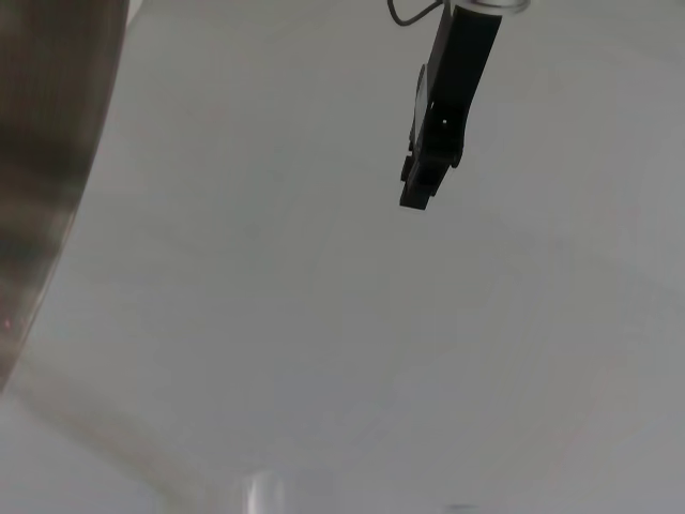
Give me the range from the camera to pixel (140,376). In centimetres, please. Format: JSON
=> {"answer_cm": 44.4}
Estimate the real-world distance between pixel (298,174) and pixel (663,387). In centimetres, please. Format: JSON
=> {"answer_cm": 33.4}
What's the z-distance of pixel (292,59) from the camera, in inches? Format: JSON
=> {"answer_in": 23.0}
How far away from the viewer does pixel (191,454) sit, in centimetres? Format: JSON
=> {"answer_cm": 42.6}
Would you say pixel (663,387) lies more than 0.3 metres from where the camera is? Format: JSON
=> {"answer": true}
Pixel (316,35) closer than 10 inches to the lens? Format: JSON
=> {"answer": false}
